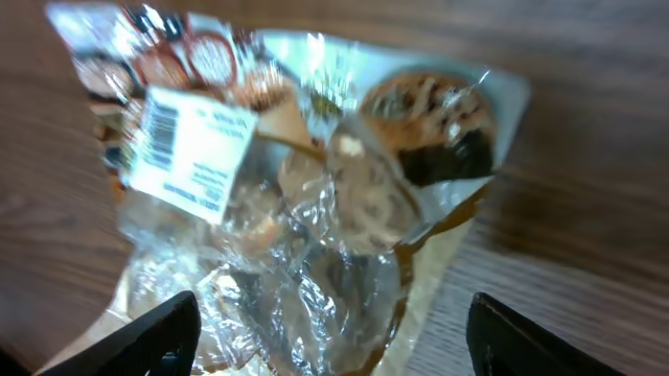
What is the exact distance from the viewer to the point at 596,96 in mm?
91

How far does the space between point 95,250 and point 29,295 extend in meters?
0.127

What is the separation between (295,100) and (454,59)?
54 mm

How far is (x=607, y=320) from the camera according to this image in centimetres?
10.3

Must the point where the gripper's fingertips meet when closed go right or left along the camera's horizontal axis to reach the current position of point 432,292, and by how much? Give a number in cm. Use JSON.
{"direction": "right", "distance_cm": 3.8}

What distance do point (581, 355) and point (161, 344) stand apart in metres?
0.084

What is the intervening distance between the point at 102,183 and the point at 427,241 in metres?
0.186

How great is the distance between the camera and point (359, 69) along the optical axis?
0.379 feet

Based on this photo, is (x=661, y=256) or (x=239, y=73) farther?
(x=239, y=73)

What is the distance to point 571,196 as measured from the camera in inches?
3.91

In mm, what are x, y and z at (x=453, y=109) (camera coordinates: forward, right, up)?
(103, 37, 24)

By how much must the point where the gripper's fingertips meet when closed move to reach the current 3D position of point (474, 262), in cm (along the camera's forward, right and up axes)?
(2.2, 4.9, 0.9)

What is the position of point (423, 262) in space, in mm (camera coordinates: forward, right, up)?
(123, 33, -28)

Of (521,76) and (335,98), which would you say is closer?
(521,76)

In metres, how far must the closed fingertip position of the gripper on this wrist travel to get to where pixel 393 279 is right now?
0.038

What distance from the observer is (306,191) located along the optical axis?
116 millimetres

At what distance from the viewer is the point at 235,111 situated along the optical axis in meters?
0.124

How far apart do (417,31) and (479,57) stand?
0.068 feet

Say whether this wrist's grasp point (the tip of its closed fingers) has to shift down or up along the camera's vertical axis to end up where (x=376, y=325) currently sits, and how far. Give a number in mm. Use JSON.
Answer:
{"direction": "down", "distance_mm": 18}

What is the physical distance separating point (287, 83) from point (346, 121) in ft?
0.091

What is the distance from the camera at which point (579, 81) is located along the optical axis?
0.092 m

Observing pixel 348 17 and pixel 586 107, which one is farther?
pixel 348 17

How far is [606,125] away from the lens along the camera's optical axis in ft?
0.301

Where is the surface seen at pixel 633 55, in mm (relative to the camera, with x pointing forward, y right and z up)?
(86, 77, 33)

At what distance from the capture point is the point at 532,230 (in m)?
0.106
